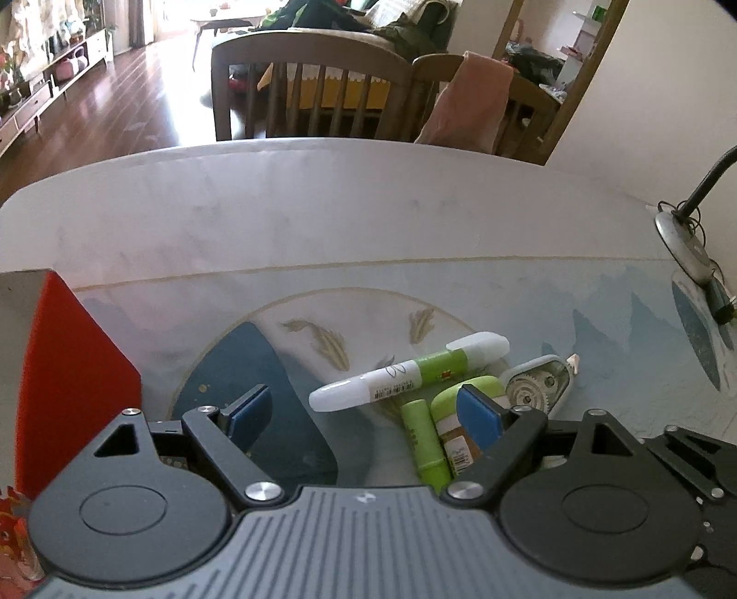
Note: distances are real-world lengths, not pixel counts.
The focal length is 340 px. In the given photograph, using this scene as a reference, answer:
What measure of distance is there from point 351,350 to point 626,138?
1.024m

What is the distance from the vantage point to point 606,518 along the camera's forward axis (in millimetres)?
45

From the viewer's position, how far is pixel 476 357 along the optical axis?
220 millimetres

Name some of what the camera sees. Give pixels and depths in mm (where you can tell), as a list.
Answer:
- grey correction tape roller (539,383): 220 mm
- red box (69,392)
- patterned table mat (622,322): 298 mm
- toothpick jar (454,429)
- green tube (424,443): 181 mm

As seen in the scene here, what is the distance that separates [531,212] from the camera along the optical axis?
0.361 metres

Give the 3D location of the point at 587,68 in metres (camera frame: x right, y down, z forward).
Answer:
(1.482, -1.608, 1.527)

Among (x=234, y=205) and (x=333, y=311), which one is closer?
(x=333, y=311)

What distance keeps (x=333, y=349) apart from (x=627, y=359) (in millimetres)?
287

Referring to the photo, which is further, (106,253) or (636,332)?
(636,332)

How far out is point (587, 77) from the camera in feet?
5.157

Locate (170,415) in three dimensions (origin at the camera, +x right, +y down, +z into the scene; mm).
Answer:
(-117, 64, 176)

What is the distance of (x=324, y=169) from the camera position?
1.057 ft

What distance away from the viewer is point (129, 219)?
247mm

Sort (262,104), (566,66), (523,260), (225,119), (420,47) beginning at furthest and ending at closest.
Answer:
(566,66)
(262,104)
(420,47)
(225,119)
(523,260)

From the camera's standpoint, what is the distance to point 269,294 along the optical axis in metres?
0.235

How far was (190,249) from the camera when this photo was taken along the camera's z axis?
24.2cm

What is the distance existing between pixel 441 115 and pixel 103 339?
2.869 feet

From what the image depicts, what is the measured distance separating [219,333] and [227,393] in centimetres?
4.2
